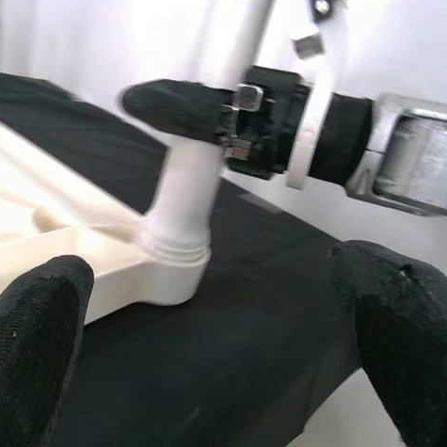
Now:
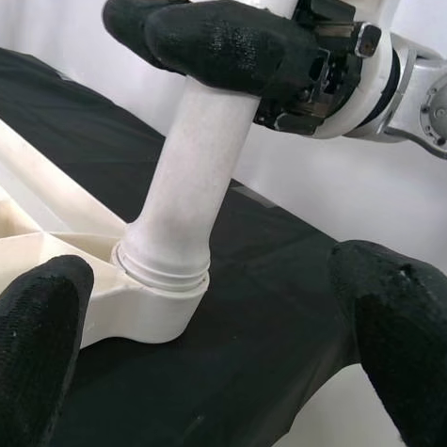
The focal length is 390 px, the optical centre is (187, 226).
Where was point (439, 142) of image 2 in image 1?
moved
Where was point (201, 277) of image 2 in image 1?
moved
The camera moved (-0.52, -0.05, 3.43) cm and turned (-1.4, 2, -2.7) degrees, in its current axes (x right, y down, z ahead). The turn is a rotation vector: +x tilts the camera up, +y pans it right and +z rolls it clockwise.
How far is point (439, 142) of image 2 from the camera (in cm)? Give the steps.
In image 1: it moved, so can't triangulate
Estimated depth ≈ 21.6 cm
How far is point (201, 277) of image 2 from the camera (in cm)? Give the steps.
In image 1: it moved, so can't triangulate
Estimated depth ≈ 21.3 cm
